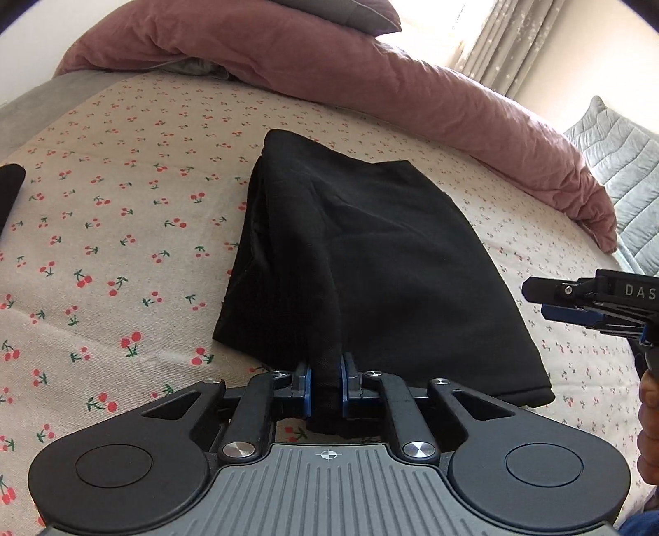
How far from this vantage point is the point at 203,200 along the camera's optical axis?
0.807 feet

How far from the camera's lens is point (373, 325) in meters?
0.184

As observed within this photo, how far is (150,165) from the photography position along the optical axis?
0.832 feet

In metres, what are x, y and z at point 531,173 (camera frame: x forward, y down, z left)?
(0.653, -0.298, -0.533)

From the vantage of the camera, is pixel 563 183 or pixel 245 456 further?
pixel 563 183

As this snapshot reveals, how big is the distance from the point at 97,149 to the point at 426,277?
35.9cm

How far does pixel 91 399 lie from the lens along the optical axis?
11.8 cm

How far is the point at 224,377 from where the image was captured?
0.515ft

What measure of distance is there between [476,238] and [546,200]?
66.0cm

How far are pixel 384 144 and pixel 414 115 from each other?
0.444ft

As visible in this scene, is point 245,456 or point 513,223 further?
point 513,223

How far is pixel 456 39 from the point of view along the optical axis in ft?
5.557

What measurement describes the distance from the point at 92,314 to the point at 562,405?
1.290 feet

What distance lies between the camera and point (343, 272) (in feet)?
0.636

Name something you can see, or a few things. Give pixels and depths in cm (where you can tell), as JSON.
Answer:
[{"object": "black pants", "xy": [363, 256], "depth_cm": 21.0}, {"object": "mauve duvet", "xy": [371, 78], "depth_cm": 47.0}, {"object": "grey quilted cushion", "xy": [618, 153]}, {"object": "cherry-print bed sheet", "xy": [124, 248], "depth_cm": 18.6}]

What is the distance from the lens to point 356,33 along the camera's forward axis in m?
0.472

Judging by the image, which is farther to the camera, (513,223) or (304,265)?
(513,223)

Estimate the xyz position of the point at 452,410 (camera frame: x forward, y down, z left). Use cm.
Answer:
(7.4, 3.4, -3.3)
